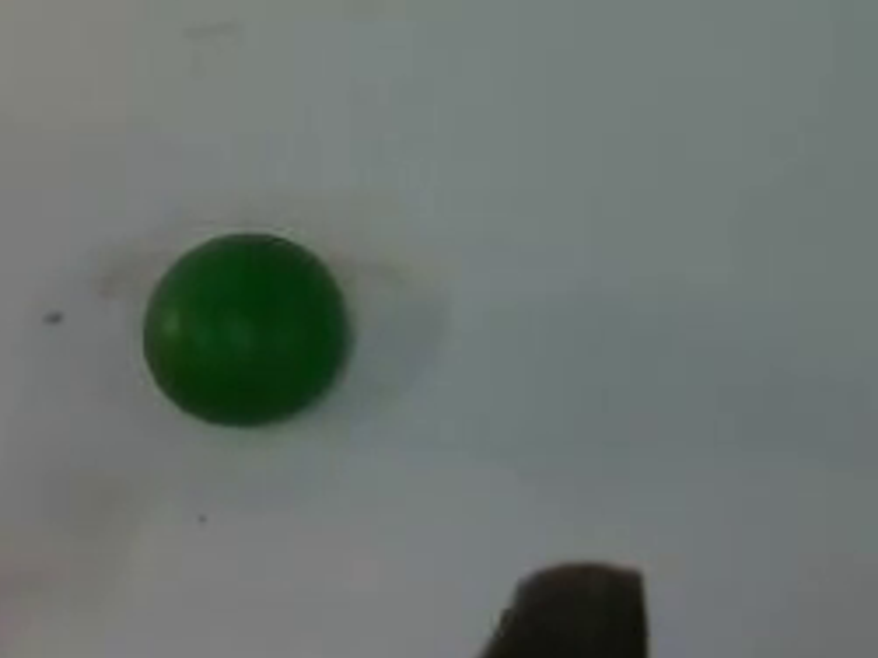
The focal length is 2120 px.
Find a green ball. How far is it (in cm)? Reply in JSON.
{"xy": [246, 337], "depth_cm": 46.3}
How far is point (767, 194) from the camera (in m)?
0.523
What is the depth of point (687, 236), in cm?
51.6
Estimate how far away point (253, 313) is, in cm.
46.4
